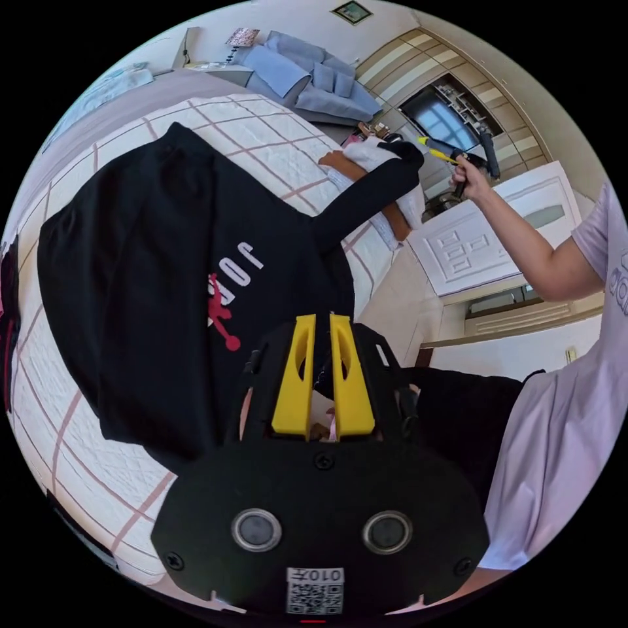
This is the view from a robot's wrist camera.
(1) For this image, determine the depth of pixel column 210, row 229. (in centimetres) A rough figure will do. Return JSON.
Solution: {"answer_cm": 25}
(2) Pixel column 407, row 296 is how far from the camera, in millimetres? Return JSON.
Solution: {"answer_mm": 1538}
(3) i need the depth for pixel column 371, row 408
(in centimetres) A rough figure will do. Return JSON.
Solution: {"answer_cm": 7}
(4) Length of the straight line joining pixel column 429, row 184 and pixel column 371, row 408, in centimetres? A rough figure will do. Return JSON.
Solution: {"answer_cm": 383}
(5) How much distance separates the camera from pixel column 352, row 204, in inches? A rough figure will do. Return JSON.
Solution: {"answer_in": 13}
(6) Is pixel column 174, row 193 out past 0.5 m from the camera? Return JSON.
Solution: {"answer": false}
